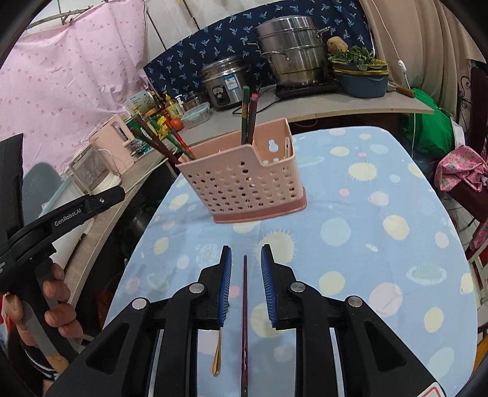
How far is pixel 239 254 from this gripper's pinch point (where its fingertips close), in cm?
18.1

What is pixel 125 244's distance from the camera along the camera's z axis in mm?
679

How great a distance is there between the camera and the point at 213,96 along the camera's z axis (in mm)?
813

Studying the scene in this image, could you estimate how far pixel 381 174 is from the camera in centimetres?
30.0

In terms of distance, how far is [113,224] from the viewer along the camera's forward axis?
443 millimetres

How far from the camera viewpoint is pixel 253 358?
0.178 meters

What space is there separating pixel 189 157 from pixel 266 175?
0.142 meters

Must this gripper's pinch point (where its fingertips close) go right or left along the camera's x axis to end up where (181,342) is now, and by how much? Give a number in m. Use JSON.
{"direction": "left", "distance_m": 0.022}

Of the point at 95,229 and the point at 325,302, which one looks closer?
the point at 325,302

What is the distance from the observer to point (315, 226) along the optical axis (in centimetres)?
28.4

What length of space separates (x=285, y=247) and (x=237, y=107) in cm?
78.4

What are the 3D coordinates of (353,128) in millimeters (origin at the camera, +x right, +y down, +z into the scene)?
(308, -218, 446)

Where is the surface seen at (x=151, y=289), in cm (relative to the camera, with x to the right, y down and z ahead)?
(-18.6, 16.5, 31.3)

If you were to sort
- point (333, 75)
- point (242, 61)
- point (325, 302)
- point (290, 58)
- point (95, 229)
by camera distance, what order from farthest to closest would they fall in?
point (242, 61), point (333, 75), point (290, 58), point (95, 229), point (325, 302)

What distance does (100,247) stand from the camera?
1.288 feet

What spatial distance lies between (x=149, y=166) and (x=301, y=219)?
1.822 feet

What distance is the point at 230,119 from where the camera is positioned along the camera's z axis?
73.4cm

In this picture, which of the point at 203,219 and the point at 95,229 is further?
the point at 95,229

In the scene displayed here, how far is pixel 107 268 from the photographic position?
64.2 centimetres

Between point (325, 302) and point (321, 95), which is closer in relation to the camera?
point (325, 302)

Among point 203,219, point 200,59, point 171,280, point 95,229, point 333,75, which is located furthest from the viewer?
point 200,59

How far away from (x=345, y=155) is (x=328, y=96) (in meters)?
0.407

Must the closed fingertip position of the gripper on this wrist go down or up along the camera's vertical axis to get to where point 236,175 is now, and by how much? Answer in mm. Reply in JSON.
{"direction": "up", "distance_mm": 81}

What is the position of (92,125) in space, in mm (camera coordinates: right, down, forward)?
(-780, -404, 658)

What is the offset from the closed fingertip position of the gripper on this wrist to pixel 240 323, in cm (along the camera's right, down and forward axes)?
(-0.7, 12.4, 9.1)

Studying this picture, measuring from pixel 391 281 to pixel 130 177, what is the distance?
2.622 ft

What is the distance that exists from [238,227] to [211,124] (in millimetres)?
602
